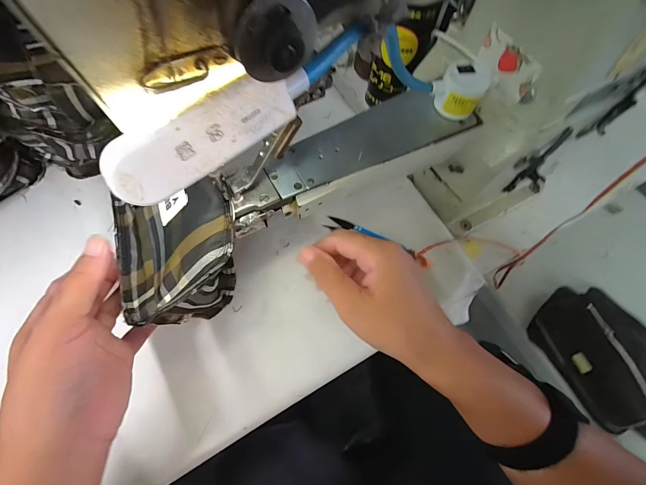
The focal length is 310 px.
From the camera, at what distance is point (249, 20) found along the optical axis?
0.09 metres

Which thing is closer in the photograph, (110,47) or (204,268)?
(110,47)

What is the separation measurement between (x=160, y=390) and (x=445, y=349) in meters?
0.27

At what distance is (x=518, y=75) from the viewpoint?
0.847 feet

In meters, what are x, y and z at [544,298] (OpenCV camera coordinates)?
(0.393, 0.099, 0.550)

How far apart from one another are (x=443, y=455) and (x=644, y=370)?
392mm

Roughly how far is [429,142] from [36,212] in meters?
0.47

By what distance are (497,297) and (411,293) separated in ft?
1.51

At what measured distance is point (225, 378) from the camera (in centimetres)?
31.0

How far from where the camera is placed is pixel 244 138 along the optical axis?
127 millimetres

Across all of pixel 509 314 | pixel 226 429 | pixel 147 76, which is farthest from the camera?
pixel 509 314

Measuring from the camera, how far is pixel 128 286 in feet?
0.85

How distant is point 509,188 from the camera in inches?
15.23

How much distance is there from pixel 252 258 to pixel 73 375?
0.642 ft

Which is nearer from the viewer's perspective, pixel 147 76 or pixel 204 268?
pixel 147 76

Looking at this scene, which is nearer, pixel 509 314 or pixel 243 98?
pixel 243 98

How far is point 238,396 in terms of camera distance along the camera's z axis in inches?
11.95

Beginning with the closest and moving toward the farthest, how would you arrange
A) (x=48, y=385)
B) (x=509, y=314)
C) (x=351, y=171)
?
1. (x=48, y=385)
2. (x=351, y=171)
3. (x=509, y=314)

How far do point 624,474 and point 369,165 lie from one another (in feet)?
0.93

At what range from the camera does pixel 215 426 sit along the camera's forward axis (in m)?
0.29

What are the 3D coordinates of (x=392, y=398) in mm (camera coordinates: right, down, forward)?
(99, 221, 441)

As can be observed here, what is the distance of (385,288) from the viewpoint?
224 millimetres

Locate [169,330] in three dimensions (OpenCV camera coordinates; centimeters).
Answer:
(-16.2, 9.2, 32.7)
